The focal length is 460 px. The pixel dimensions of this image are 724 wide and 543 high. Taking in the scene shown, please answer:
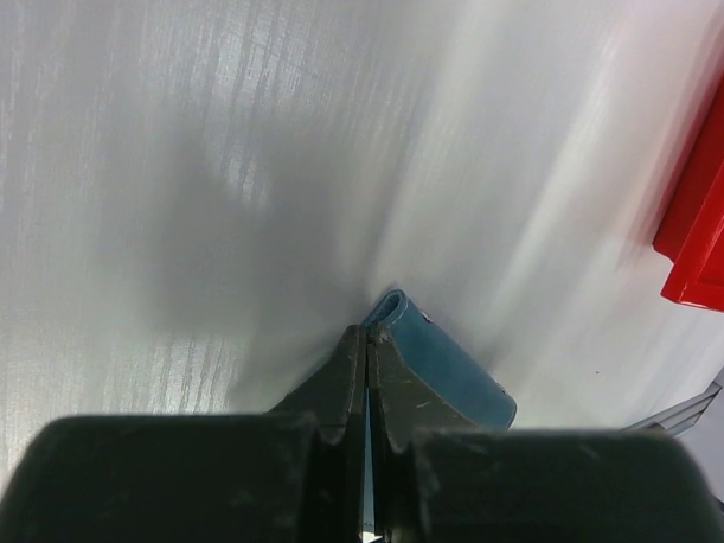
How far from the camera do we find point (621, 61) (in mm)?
161

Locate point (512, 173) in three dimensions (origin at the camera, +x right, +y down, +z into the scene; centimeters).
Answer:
(5.1, -3.3, 15.8)

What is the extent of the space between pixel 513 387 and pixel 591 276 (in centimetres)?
7.1

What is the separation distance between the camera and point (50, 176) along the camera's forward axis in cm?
8.4

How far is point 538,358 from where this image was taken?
247mm

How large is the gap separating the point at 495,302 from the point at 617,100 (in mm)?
89

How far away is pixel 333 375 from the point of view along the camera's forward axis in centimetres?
9.9

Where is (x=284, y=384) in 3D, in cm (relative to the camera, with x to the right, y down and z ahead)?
(-2.4, 3.6, 14.6)

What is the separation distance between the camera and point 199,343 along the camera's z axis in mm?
120

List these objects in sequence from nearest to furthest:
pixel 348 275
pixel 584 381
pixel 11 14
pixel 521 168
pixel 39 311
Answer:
pixel 11 14, pixel 39 311, pixel 348 275, pixel 521 168, pixel 584 381

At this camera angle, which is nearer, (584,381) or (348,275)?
(348,275)

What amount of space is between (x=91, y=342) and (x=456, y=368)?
4.81 inches

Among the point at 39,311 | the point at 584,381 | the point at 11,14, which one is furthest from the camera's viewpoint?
the point at 584,381

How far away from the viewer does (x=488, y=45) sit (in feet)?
0.411

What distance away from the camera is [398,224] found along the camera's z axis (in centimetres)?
14.0

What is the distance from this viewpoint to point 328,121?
110 mm

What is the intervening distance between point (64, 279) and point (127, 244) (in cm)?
1.4

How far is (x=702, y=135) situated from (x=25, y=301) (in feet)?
0.909

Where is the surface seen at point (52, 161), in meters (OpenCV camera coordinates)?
(-0.056, -0.020, 0.083)

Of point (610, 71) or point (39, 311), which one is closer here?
point (39, 311)

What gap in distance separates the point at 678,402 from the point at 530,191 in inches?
20.46

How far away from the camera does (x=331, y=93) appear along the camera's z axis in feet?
0.350

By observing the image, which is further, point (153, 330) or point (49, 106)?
point (153, 330)
